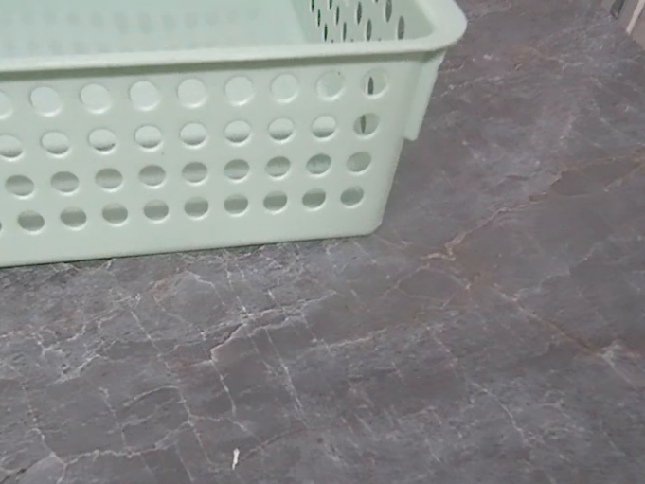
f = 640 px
In the real scene, the spot at (x=403, y=397) and the spot at (x=209, y=149) are separated by 10.1 cm, point to point.
The camera's distance to the spot at (x=89, y=406) comes out to 19.5 cm.
The distance from the camera to the spot at (x=157, y=228) is 23.2 cm.
From the viewpoint of this photo, the spot at (x=339, y=209) is 24.6 cm away.
Seen from the camera, the spot at (x=403, y=397) lies at a depth of 21.1 cm.
